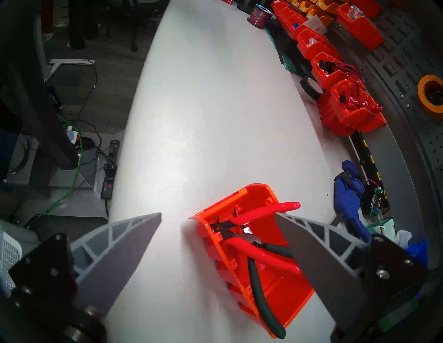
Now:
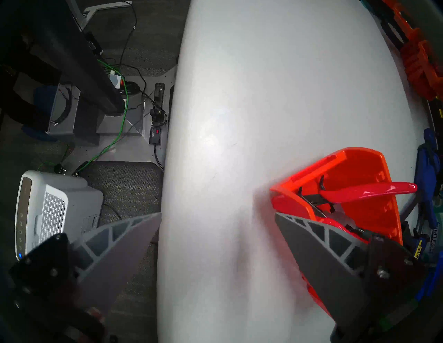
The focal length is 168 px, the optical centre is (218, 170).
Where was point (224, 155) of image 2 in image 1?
[157, 197]
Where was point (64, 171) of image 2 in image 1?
[17, 222]
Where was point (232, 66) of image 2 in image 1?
[165, 134]
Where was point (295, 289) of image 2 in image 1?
[227, 307]
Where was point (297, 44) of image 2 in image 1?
[216, 115]
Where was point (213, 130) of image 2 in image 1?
[148, 179]
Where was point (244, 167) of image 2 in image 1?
[173, 206]
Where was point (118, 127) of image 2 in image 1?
[70, 180]
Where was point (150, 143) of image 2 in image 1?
[102, 198]
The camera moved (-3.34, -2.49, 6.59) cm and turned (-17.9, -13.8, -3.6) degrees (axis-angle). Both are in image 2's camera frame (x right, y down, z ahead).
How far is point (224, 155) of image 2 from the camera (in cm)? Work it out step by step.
Same point in image 1: (157, 197)
Lens distortion: small
Without the rotation = (157, 197) rotated by (17.9, 13.8, 3.6) degrees = (200, 141)
Shift in x = 200 - 224 = -24 px
Pixels from centre = 200 - 218 = -18 px
Depth = (focal length * move right - pixels from centre * move ahead) / shift = (168 * (-3.34) - (-18) * 6.59) / (-24) = (-561.12 - (-118.62)) / (-24) = -442.5 / (-24) = 18.4 cm
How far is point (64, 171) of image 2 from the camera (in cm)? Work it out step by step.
Same point in image 1: (17, 222)
Lens distortion: too large to triangulate
Depth ~ 86.5 cm
